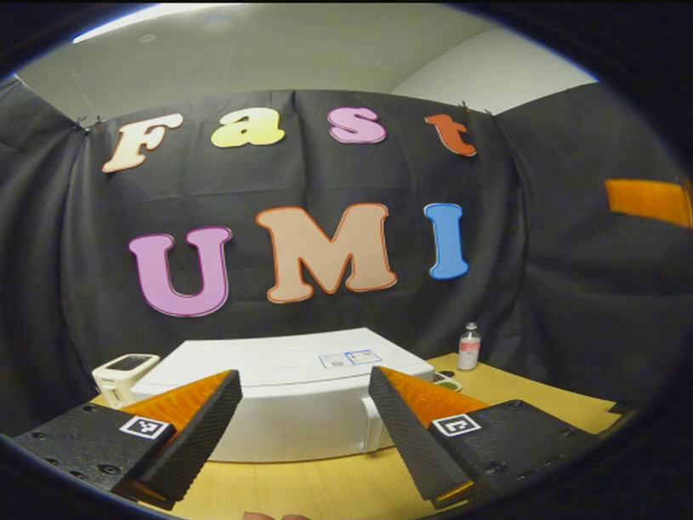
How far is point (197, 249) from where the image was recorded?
60.9 centimetres

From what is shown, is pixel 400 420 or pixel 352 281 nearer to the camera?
pixel 400 420

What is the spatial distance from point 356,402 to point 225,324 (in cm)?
45.1

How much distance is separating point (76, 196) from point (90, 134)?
0.831 feet

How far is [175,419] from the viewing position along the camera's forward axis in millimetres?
69

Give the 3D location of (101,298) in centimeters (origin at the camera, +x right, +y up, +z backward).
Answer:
(-66.7, -11.7, -51.7)

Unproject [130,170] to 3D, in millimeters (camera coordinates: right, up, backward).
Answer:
(-586, 298, -543)

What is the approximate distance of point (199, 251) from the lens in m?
0.609

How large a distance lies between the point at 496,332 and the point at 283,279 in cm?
77.6

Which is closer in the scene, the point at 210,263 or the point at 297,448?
the point at 297,448

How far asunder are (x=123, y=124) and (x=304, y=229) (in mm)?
703

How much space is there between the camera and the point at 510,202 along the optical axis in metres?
0.819

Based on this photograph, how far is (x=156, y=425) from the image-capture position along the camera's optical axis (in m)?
0.054

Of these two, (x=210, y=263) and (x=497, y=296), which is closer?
(x=210, y=263)

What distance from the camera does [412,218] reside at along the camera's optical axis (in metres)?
0.772

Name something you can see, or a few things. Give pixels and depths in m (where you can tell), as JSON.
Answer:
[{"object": "white microwave oven", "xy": [286, 391]}, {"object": "wooden counter", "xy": [308, 489]}, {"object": "little bottle", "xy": [469, 346], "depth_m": 0.647}]

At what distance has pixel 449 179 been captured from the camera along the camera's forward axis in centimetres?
80.6

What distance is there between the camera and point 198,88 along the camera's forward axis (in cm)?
122.8
